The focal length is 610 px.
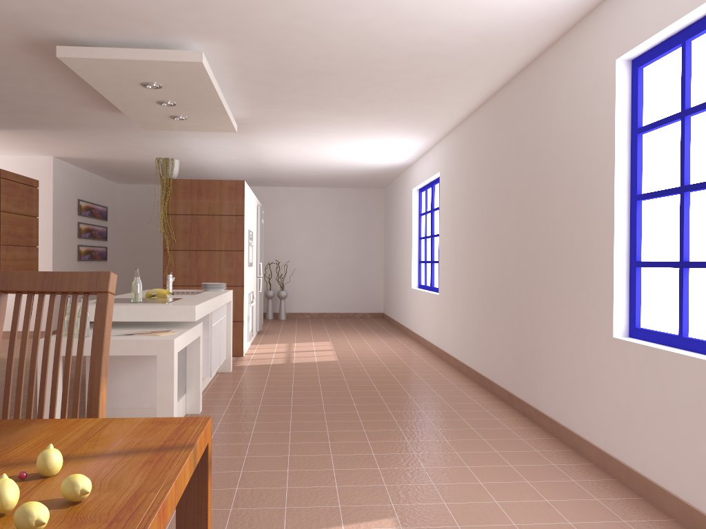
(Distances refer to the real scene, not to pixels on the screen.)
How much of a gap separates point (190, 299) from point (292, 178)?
20.4ft

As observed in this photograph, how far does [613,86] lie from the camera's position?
3.17 meters

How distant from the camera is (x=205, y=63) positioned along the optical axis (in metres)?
4.04

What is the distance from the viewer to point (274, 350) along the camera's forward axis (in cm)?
744

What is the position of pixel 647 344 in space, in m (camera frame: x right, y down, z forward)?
(1.38, 0.38, 2.87)

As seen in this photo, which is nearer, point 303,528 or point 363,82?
point 303,528

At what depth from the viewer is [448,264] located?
6.67 meters

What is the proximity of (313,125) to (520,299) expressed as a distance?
3.00m

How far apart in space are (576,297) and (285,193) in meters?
8.61

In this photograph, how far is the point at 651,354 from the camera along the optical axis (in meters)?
2.81

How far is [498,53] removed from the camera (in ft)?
13.5

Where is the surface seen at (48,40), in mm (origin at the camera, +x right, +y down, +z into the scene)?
(-1955, -1441, 3927)

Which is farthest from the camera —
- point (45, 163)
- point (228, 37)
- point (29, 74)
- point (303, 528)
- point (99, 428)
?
point (45, 163)

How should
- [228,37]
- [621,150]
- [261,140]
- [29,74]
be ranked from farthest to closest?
[261,140] > [29,74] > [228,37] > [621,150]

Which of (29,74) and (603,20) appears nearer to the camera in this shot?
(603,20)

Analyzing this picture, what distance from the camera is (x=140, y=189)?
11411mm

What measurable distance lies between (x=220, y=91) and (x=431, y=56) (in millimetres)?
1685

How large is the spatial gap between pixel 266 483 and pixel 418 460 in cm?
86

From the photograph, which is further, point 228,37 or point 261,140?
point 261,140

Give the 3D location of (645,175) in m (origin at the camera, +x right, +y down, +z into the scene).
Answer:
(1.51, -0.46, 3.16)

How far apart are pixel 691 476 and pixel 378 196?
958 cm

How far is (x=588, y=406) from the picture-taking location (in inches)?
135

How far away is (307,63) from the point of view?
14.2 feet
